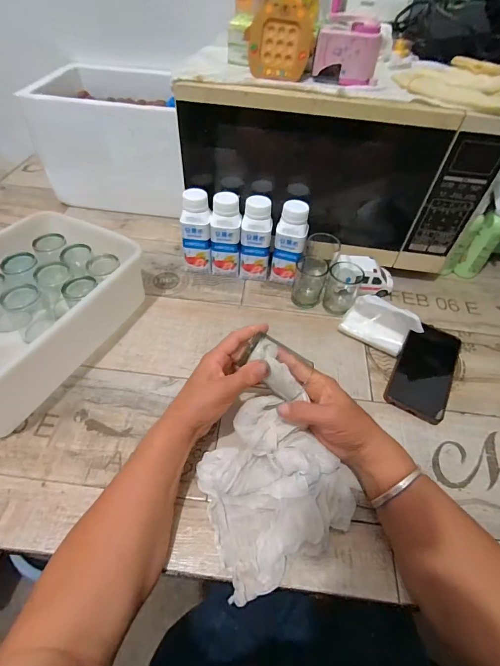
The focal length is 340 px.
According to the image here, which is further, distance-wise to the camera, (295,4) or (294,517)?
(295,4)

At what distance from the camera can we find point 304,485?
0.368 meters

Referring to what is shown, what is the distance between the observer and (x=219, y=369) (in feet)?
1.199

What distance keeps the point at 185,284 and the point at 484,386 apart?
1.597ft

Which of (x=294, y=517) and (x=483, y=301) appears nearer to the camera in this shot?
(x=294, y=517)

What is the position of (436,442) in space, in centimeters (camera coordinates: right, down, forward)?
(23.6, 13.8, 42.6)

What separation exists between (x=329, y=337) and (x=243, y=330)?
7.51 inches

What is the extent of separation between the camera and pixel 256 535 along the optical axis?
34.3cm

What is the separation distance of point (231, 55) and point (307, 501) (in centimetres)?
58.0

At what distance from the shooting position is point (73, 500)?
36.4 centimetres

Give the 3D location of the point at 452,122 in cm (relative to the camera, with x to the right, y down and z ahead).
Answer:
(25.4, -26.4, 42.4)

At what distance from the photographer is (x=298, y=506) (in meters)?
0.343

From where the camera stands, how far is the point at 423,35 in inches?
20.78

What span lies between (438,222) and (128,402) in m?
0.533

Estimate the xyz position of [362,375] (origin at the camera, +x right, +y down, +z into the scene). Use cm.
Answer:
(16.2, 6.1, 48.8)

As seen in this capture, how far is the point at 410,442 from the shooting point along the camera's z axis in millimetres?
422

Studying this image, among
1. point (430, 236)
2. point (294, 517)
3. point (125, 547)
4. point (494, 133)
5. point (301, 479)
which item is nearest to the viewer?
point (125, 547)

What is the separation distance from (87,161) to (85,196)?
8.1 centimetres

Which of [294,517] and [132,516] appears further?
[294,517]

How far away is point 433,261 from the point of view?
58.9 cm

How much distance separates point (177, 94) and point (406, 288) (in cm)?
47.5

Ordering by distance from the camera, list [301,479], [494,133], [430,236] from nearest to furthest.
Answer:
[301,479] → [494,133] → [430,236]

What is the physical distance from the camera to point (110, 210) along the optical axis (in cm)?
72.6
